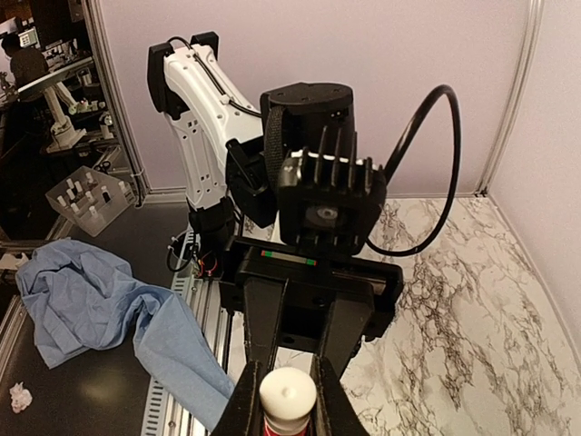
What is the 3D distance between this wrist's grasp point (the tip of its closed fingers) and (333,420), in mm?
35

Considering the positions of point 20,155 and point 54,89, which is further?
point 20,155

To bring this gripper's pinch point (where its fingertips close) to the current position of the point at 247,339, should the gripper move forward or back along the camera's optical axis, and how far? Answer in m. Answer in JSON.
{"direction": "forward", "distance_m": 0.044}

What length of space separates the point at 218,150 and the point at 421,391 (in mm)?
479

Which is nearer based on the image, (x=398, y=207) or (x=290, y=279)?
(x=290, y=279)

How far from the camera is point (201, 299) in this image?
1.928 feet

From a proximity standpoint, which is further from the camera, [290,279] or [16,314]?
[16,314]

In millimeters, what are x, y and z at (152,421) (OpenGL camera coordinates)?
(-212, -334, -403)

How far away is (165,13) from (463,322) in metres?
0.882

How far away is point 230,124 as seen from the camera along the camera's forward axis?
311 mm

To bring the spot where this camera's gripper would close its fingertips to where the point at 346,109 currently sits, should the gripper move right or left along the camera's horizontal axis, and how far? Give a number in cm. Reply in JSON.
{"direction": "right", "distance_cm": 3.9}

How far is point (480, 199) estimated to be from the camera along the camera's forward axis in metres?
0.784

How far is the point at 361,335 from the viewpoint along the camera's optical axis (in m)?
0.139

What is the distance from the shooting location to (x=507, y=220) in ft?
2.354

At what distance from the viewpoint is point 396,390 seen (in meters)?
0.436

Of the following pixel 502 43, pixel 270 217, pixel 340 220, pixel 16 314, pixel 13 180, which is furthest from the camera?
pixel 13 180

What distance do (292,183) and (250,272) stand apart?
0.071 m

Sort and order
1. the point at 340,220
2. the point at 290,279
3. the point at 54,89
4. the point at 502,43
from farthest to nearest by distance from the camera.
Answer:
the point at 54,89, the point at 502,43, the point at 290,279, the point at 340,220

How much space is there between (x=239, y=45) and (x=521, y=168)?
0.778 metres

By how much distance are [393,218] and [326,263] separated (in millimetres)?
631

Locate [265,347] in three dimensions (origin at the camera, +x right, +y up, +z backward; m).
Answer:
(-0.008, -0.059, -0.132)

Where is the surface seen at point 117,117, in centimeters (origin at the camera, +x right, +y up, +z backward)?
(-41.6, 24.6, -69.0)

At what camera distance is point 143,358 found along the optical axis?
17.01 inches

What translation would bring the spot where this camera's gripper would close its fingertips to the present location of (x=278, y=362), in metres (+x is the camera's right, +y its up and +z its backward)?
(-0.008, -0.196, -0.394)

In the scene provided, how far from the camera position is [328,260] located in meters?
0.162

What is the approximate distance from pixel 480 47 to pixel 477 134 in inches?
9.96

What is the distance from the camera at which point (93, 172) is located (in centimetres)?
85.1
